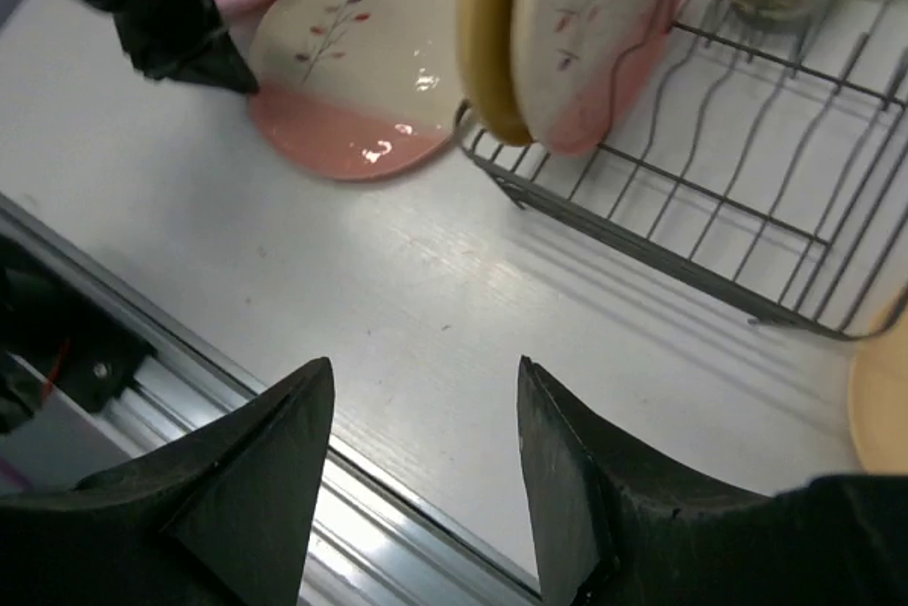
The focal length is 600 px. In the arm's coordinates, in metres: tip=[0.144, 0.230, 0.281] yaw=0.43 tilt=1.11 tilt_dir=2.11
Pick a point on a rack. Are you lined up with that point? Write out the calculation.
Rack: at (756, 176)
Spot straight below the gripper: (526, 417)
Error right in the image ≈ 0.164 m
Error up in the image ≈ 0.161 m
Image right, in the arm's axes = (cos(yaw), sin(yaw)) = (cos(0.43), sin(0.43)) = (0.909, 0.417)
Image up, in the arm's axes = (-sin(yaw), cos(yaw)) = (-0.417, 0.909)
Move = error right × image right + error up × image up = 0.164 × (0.909, 0.417) + 0.161 × (-0.417, 0.909) = (0.082, 0.215) m
New position = tip + move = (0.144, 0.230) + (0.082, 0.215) = (0.226, 0.445) m
Distance to move = √(0.082² + 0.215²) = 0.230 m
Lined up (within 0.02 m)? 0.230 ≥ 0.02, so no
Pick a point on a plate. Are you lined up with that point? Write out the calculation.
Plate: at (351, 55)
Spot straight below the gripper: (526, 417)
Error right in the image ≈ -0.136 m
Error up in the image ≈ 0.299 m
Image right, in the arm's axes = (cos(yaw), sin(yaw)) = (cos(0.43), sin(0.43)) = (0.909, 0.417)
Image up, in the arm's axes = (-sin(yaw), cos(yaw)) = (-0.417, 0.909)
Move = error right × image right + error up × image up = -0.136 × (0.909, 0.417) + 0.299 × (-0.417, 0.909) = (-0.248, 0.215) m
New position = tip + move = (0.144, 0.230) + (-0.248, 0.215) = (-0.104, 0.445) m
Distance to move = √((-0.248)² + 0.215²) = 0.328 m
Lined up (within 0.02 m)? 0.328 ≥ 0.02, so no
